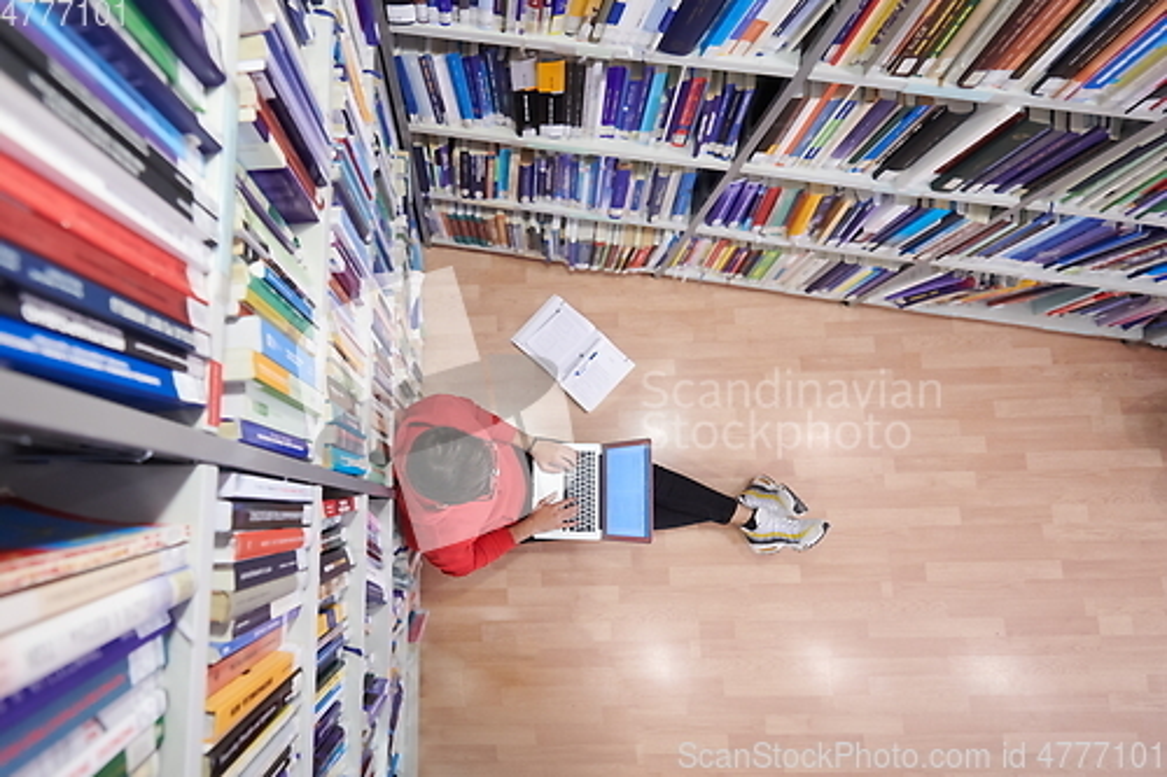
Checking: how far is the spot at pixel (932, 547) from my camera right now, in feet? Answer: 9.5 ft or so.
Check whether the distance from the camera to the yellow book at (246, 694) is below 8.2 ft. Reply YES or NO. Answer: YES
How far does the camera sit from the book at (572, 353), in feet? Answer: The book at (572, 353) sits about 9.6 ft away.
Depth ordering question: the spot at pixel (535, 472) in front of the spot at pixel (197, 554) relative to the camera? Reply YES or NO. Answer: NO
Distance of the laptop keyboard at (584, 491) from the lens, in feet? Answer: The camera is 8.0 ft from the laptop keyboard at (584, 491).
